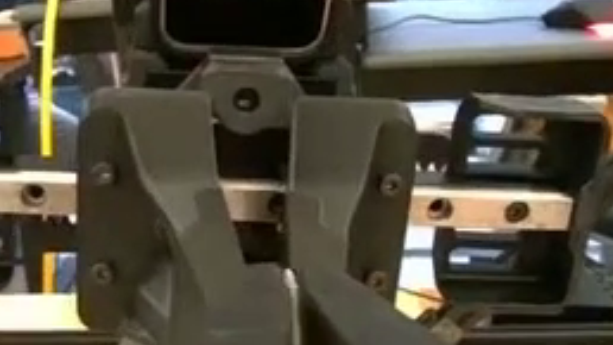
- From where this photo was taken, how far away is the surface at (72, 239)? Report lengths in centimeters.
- approx. 19.3 centimeters
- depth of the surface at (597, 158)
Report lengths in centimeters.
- approx. 20.8 centimeters
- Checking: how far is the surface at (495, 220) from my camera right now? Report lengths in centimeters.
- approx. 21.2 centimeters
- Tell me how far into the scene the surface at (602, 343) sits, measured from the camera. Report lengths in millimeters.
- approx. 630 millimeters
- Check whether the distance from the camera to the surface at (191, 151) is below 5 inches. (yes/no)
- no
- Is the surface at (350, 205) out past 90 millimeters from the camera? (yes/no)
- yes
